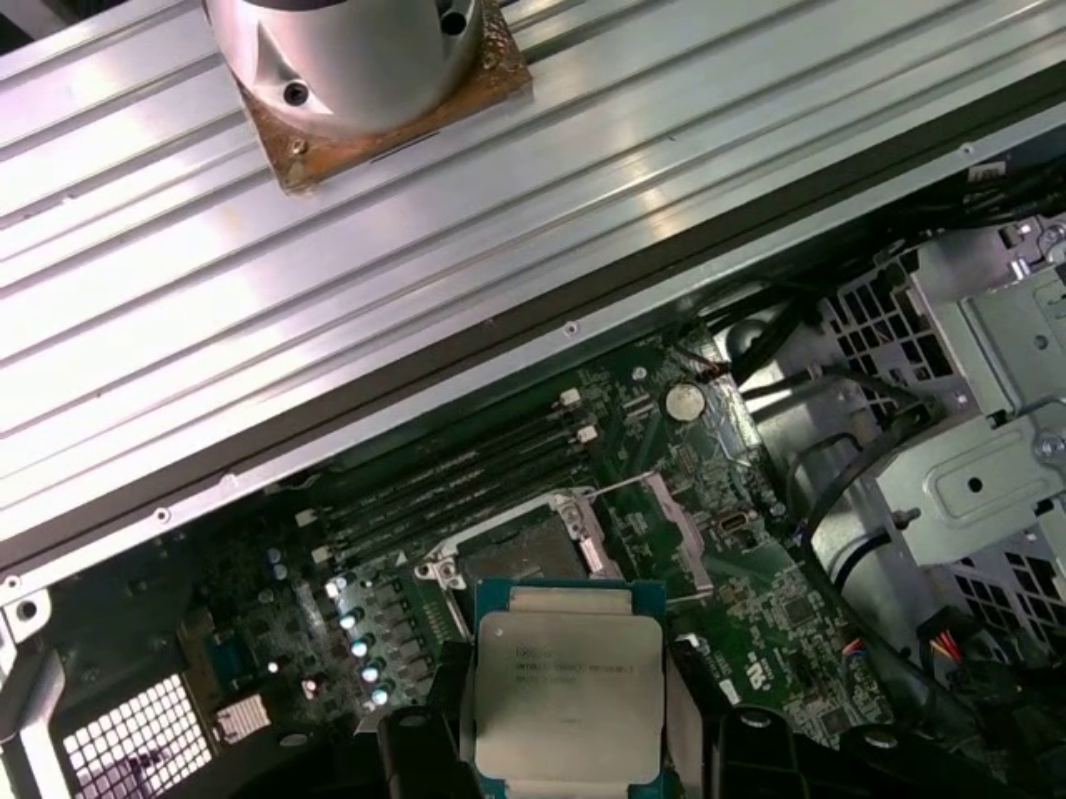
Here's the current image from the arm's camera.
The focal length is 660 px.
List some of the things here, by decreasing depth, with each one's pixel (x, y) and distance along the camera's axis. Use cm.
1. black cable: [800, 458]; 36.6 cm
2. black cable: [790, 317]; 36.0 cm
3. black cable: [851, 561]; 34.4 cm
4. black cable: [713, 370]; 34.1 cm
5. green motherboard: [333, 593]; 34.1 cm
6. silver metal bracket: [582, 523]; 33.9 cm
7. silver metal bracket: [443, 571]; 33.9 cm
8. black cable: [925, 650]; 31.7 cm
9. black cable: [903, 397]; 30.7 cm
10. silver metal bracket: [968, 486]; 26.3 cm
11. silver metal bracket: [35, 739]; 21.0 cm
12. silver metal bracket: [25, 616]; 20.0 cm
13. silver metal bracket: [7, 641]; 19.9 cm

